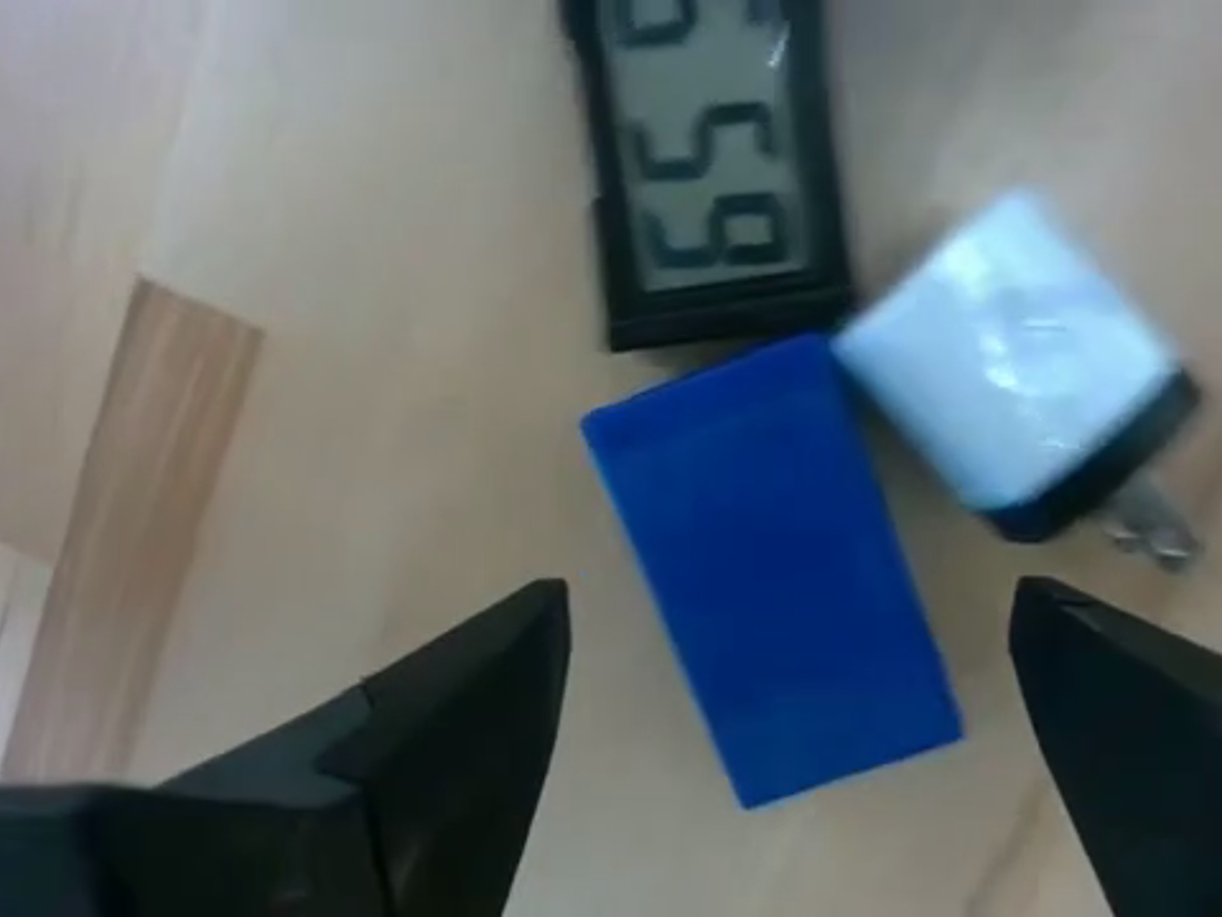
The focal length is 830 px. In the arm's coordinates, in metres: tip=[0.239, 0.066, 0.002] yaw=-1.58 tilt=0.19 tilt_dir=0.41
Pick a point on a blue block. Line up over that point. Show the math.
Blue block: pixel (777, 566)
Where the gripper would land: (796, 606)
Error right in the image ≈ -0.002 m
Error up in the image ≈ 0.005 m
Image right, in the arm's axes = (cos(yaw), sin(yaw)) = (cos(-1.58), sin(-1.58)) = (-0.009, -1.000)
Image up, in the arm's axes = (-sin(yaw), cos(yaw)) = (1.000, -0.009)
Move = error right × image right + error up × image up = -0.002 × (-0.009, -1.000) + 0.005 × (1.000, -0.009) = (0.005, 0.002) m
Goal = tip + move = (0.239, 0.066) + (0.005, 0.002) = (0.244, 0.068) m
Distance to move = √(0.005² + 0.002²) = 0.005 m
Lined up before moving (within 0.02 m)? 0.005 < 0.02, so yes
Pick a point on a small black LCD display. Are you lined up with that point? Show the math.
Small black LCD display: pixel (719, 174)
Where the gripper would land: (796, 606)
Error right in the image ≈ -0.011 m
Error up in the image ≈ 0.057 m
Image right, in the arm's axes = (cos(yaw), sin(yaw)) = (cos(-1.58), sin(-1.58)) = (-0.009, -1.000)
Image up, in the arm's axes = (-sin(yaw), cos(yaw)) = (1.000, -0.009)
Move = error right × image right + error up × image up = -0.011 × (-0.009, -1.000) + 0.057 × (1.000, -0.009) = (0.057, 0.010) m
Goal = tip + move = (0.239, 0.066) + (0.057, 0.010) = (0.296, 0.076) m
Distance to move = √(0.057² + 0.010²) = 0.058 m
Lined up (within 0.02 m)? 0.058 ≥ 0.02, so no
